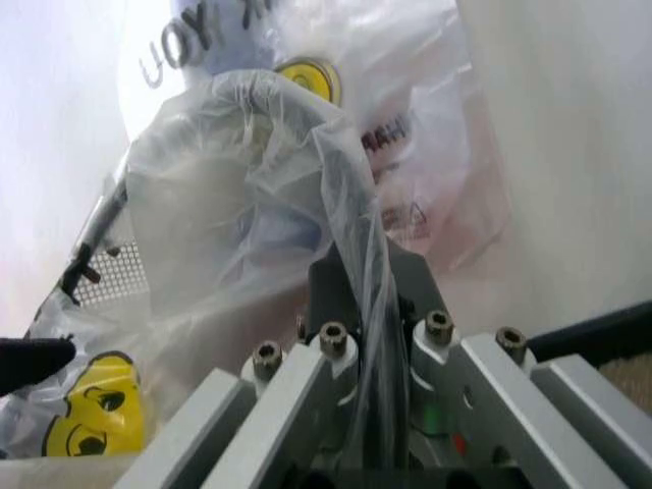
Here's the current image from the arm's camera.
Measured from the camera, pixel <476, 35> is 30.3 cm away.
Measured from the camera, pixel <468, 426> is 8.1 cm away.
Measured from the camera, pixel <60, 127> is 43.3 cm away.
